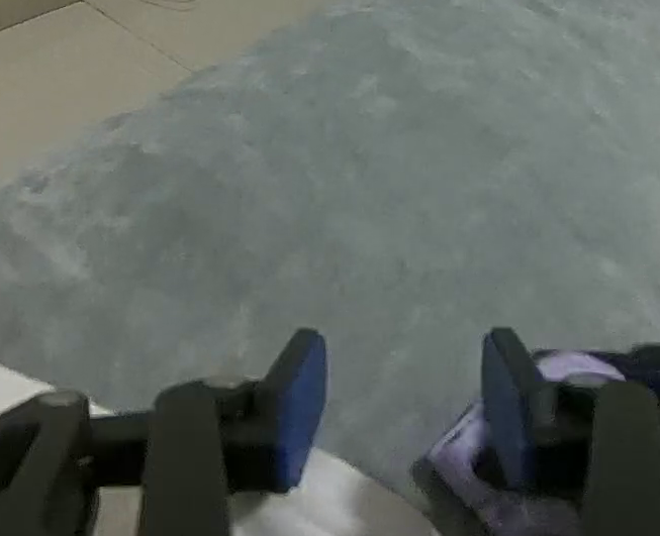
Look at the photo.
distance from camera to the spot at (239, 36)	132 cm
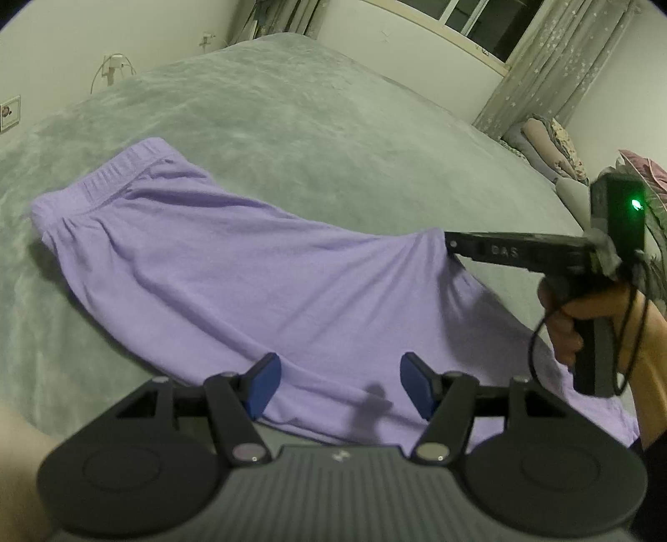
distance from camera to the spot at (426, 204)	36 cm
